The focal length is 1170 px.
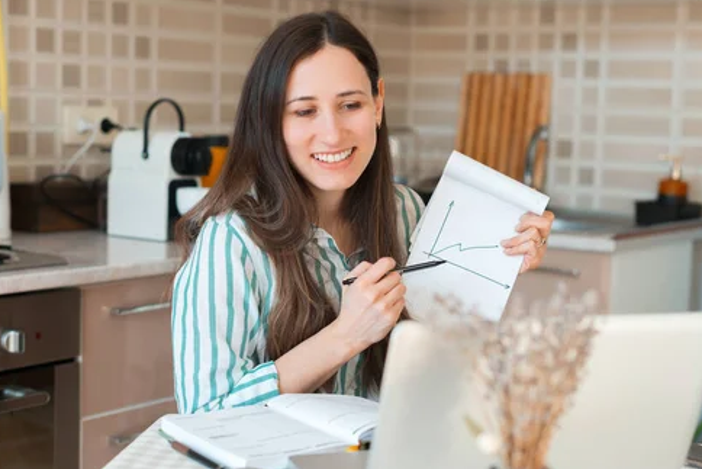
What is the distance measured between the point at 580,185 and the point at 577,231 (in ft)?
1.91

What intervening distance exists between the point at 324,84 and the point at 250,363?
0.42m

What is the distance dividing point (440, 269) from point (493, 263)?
0.27 feet

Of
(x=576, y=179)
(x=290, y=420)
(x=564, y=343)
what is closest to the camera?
(x=564, y=343)

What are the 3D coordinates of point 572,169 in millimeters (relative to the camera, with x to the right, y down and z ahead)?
(670, -198, 3558)

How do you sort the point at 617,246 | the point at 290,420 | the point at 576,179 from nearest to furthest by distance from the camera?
1. the point at 290,420
2. the point at 617,246
3. the point at 576,179

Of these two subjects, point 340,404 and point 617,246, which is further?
point 617,246

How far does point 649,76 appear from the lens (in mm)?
3400

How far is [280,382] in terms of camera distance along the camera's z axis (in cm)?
162

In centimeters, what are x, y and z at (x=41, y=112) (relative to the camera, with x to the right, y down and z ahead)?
(-75, -29, 285)

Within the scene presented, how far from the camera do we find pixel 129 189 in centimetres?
277

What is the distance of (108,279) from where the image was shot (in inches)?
91.8

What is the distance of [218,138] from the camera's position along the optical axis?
2.86 m

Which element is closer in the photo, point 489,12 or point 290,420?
point 290,420

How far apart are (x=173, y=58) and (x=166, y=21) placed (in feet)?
0.33

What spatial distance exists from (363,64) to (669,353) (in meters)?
0.88

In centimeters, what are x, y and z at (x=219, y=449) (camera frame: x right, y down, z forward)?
(-14, 23, 127)

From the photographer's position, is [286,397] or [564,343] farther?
[286,397]

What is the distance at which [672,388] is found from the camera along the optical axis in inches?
42.4

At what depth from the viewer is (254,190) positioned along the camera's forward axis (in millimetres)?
1765

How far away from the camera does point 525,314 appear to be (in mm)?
912

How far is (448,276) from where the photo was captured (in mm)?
1709

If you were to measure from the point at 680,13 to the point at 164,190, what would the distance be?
1589mm
